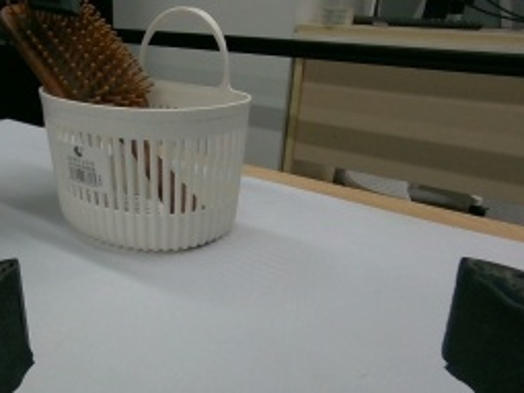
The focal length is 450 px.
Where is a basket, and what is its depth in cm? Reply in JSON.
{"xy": [146, 161], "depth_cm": 28.1}
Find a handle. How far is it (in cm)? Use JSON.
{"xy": [153, 27], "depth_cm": 35.5}
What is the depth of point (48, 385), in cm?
20.4
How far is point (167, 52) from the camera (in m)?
1.624
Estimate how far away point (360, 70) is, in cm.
131.6
